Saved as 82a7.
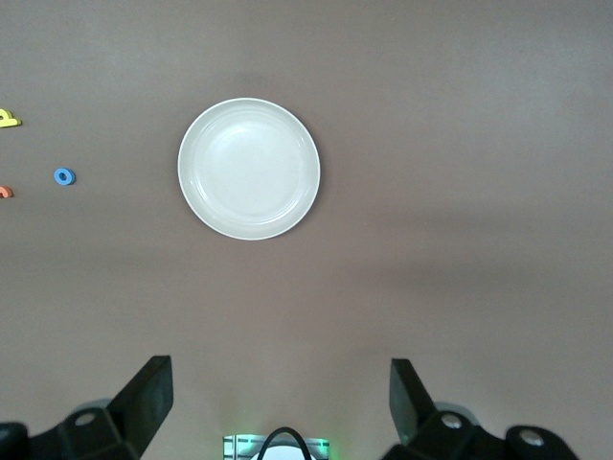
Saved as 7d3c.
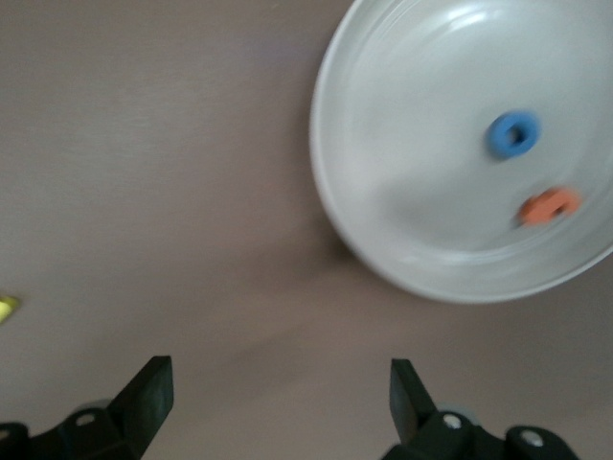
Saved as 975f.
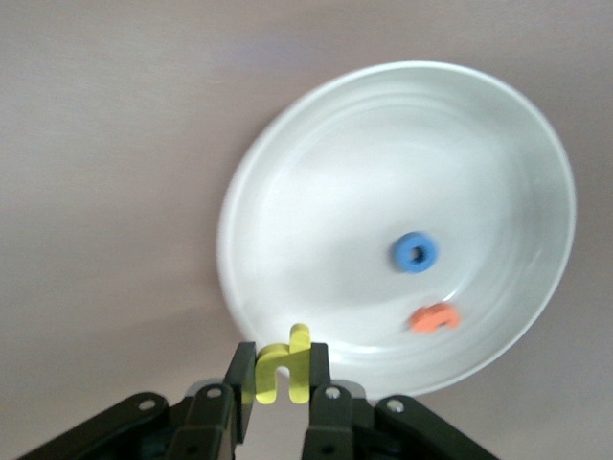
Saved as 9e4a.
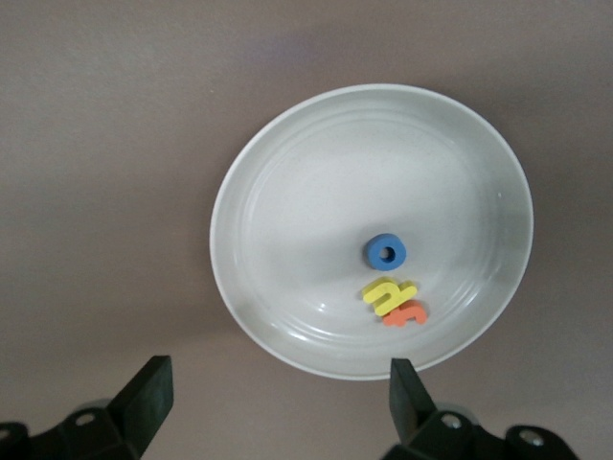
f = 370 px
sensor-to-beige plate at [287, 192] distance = 0.234 metres
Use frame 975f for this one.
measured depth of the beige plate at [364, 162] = 0.208 metres
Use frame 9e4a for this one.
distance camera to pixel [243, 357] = 0.290 metres
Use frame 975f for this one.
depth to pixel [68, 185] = 0.204 metres
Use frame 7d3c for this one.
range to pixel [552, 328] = 0.255 metres
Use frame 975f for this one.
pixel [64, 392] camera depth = 0.247 metres
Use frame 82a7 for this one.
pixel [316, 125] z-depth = 0.523 metres
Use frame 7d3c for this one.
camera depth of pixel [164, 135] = 0.220 metres
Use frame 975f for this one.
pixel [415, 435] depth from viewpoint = 0.097 metres
